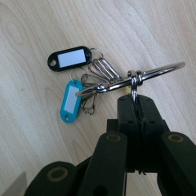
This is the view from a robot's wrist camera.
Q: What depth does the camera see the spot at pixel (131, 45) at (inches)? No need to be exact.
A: That's 7 inches.
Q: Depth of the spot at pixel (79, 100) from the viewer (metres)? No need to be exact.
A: Roughly 0.19 metres from the viewpoint.
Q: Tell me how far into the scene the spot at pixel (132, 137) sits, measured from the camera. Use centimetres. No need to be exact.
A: It's roughly 8 centimetres from the lens.
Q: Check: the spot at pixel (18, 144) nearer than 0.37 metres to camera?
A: yes
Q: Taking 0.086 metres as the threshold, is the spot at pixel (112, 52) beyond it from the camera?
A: yes
